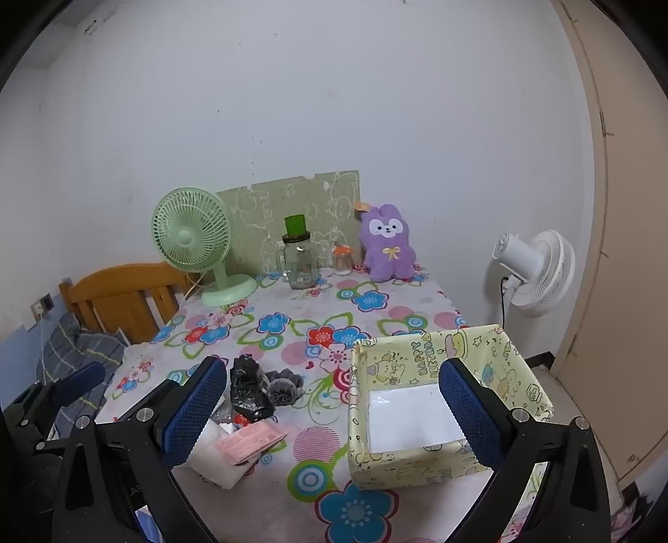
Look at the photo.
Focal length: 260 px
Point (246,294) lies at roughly 0.678 m from the camera.
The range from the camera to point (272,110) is 0.590 m.
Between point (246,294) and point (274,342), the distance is 0.252 m.
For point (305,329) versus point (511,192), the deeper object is point (511,192).
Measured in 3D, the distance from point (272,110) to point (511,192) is 0.801 m.
